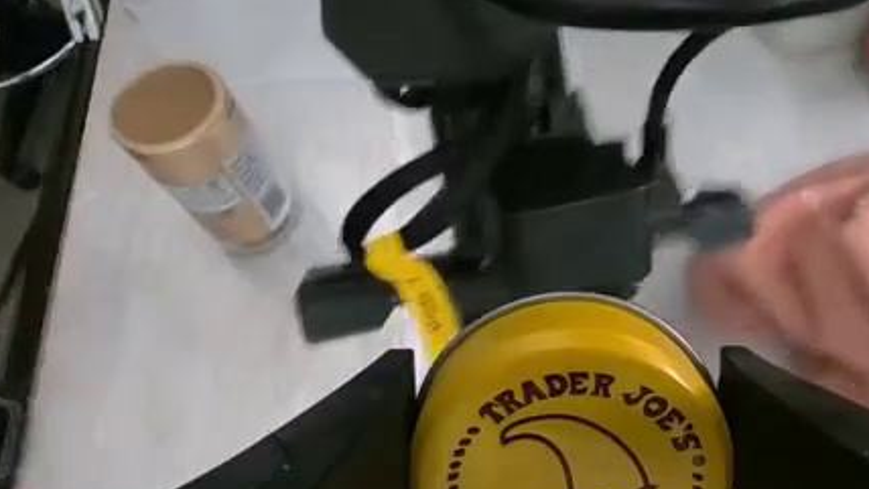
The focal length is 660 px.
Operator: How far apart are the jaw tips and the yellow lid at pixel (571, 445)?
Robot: I'd put it at 1.8 cm.
